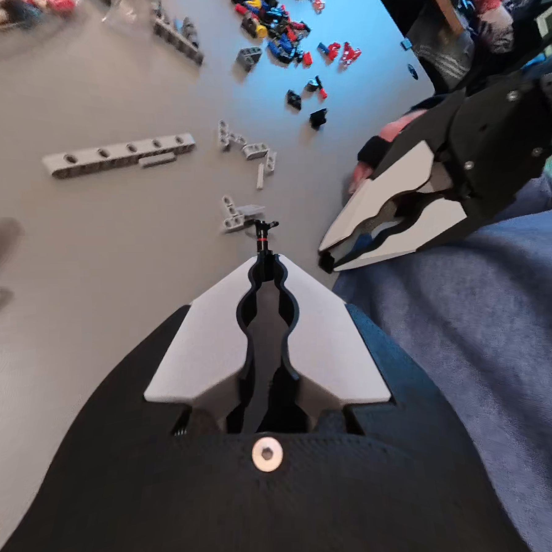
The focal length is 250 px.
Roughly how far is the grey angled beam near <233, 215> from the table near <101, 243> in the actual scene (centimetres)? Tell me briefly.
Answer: Looks like 8.1 cm.
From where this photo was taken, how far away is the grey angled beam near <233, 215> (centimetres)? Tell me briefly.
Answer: 17.4 cm.
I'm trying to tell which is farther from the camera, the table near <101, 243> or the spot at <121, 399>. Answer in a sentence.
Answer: The table near <101, 243> is deeper.
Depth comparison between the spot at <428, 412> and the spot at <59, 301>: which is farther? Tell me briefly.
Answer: The spot at <59, 301>.
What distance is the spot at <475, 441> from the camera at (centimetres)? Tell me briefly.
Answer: Around 13.1 cm.
